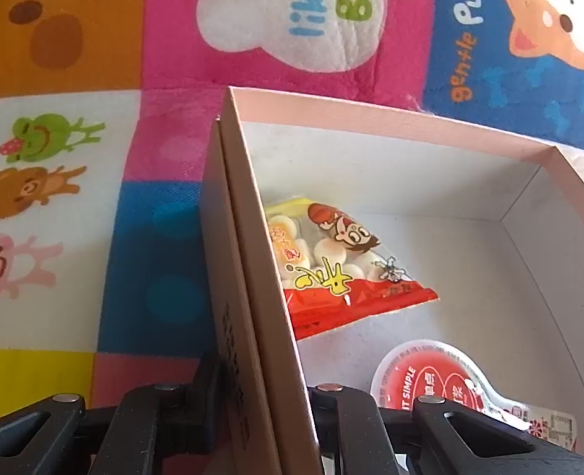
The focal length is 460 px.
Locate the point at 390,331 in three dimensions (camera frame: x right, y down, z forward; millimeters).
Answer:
(42, 39, 191)

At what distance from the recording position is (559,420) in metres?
0.170

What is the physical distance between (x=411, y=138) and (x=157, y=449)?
0.179m

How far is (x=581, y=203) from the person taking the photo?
206mm

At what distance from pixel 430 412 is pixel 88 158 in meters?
0.223

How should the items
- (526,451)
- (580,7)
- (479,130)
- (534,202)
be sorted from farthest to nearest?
(580,7), (534,202), (479,130), (526,451)

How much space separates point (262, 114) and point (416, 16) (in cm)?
18.8

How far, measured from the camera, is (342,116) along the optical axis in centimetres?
19.4

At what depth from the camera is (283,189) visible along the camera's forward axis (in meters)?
0.212

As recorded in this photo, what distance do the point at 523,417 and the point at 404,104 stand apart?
0.231 metres

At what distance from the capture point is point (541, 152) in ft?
0.775

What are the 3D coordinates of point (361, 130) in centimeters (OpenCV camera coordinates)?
(3.1, -4.7, 20.1)

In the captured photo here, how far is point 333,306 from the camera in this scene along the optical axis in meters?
0.174

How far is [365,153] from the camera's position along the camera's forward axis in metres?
0.211

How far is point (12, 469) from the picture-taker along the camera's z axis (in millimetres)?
58

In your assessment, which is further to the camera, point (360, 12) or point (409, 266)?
point (360, 12)

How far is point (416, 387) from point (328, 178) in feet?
0.336

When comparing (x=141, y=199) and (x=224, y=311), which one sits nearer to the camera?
(x=224, y=311)

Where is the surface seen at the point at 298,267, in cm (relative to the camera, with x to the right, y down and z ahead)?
(0.3, 1.2, 18.3)

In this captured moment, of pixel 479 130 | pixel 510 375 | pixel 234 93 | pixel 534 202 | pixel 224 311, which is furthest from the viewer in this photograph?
pixel 534 202

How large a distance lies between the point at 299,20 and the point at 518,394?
25.7cm

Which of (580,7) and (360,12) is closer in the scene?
(360,12)

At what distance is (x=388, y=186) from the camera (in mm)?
229
